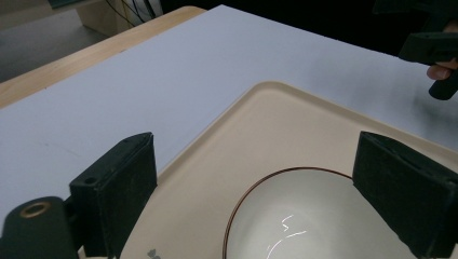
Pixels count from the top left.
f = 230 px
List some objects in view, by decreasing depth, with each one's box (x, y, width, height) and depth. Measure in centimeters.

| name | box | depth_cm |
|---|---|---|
| beige tray | [121, 82, 337, 177] | 27.5 |
| white bowl | [224, 167, 191, 92] | 17.1 |

